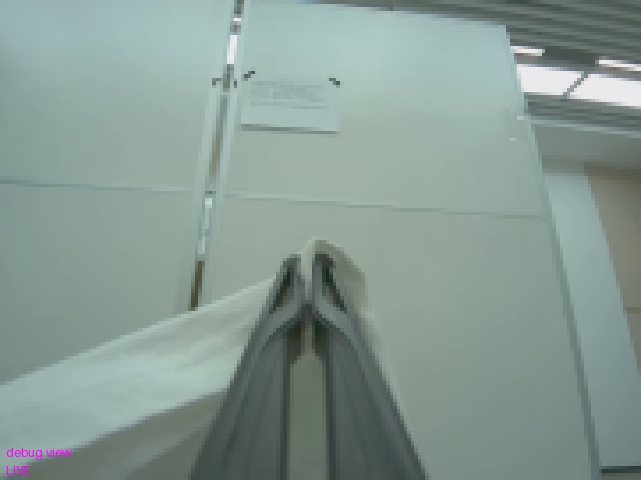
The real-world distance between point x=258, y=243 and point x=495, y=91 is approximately 0.97 m.
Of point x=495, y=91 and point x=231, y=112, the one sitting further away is point x=495, y=91.
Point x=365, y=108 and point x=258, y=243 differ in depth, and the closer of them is point x=258, y=243.
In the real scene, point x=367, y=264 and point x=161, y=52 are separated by 0.91 m, point to point.
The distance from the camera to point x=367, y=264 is 0.89 m.
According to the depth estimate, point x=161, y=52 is 0.98 m from the camera.
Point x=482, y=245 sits 0.96 m from the camera.
